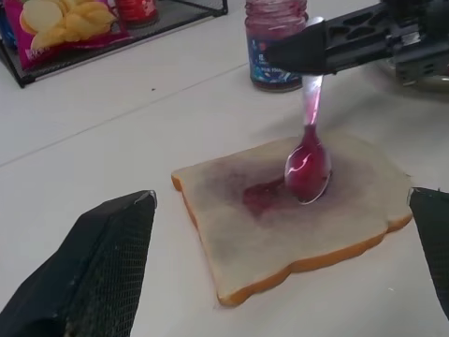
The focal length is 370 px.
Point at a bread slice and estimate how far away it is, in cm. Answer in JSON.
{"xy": [296, 217], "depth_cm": 20.8}
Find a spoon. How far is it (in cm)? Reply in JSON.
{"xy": [309, 160], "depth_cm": 20.4}
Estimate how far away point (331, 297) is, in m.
0.181
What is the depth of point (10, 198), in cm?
26.3
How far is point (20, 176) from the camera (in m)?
0.283
